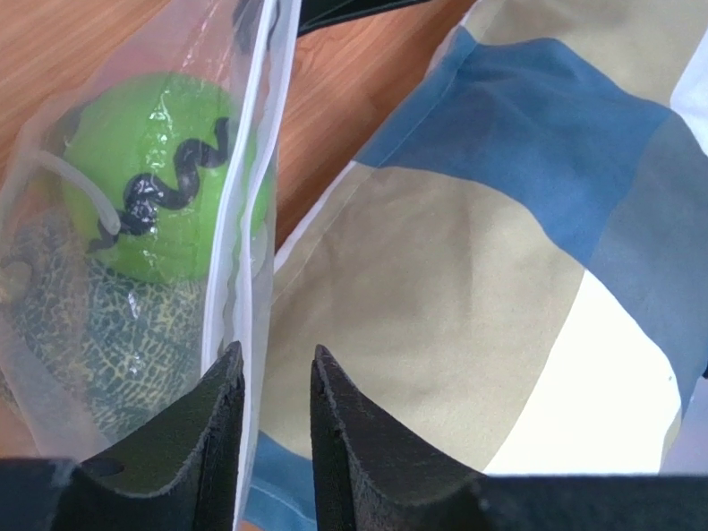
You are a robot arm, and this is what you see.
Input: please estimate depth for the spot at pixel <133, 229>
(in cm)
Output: roughly 19.6 cm
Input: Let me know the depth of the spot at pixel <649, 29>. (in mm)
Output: roughly 475 mm
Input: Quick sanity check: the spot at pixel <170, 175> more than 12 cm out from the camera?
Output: yes
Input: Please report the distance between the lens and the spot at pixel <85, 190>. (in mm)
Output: roughly 199 mm
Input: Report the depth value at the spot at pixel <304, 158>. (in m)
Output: roughly 0.454 m
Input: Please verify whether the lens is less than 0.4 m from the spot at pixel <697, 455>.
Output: no
